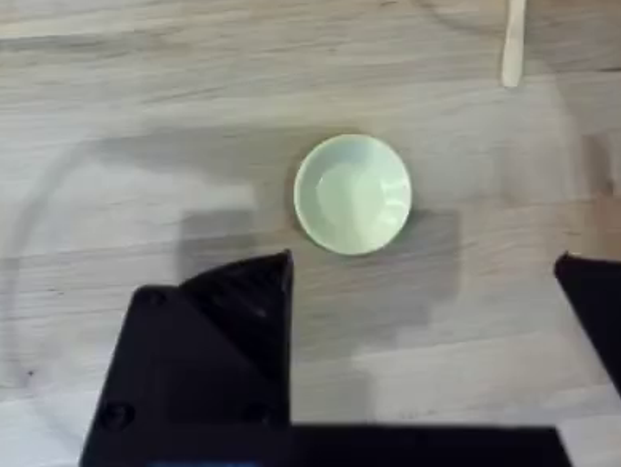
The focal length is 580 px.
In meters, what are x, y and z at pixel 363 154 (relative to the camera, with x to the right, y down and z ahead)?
(0.035, -0.053, 0.390)

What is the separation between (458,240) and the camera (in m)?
0.412

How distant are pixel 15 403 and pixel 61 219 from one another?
123 millimetres

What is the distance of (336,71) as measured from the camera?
39.2cm

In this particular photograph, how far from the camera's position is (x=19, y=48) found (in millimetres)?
361

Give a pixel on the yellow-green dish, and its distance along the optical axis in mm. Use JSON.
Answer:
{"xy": [352, 194], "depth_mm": 394}

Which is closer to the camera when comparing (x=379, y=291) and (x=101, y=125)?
(x=101, y=125)

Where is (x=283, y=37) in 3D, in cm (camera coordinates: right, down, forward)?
(-1.8, -13.0, 38.6)

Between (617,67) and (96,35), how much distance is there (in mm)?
362

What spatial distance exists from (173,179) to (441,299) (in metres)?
0.203

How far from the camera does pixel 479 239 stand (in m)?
0.414

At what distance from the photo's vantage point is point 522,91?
0.413m

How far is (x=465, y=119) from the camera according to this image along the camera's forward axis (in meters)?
0.408

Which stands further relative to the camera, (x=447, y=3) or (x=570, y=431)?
(x=570, y=431)

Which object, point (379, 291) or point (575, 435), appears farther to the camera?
point (575, 435)

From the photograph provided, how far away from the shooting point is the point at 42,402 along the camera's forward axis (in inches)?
14.78

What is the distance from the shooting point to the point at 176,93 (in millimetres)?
377

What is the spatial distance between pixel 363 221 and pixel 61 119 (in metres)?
0.207
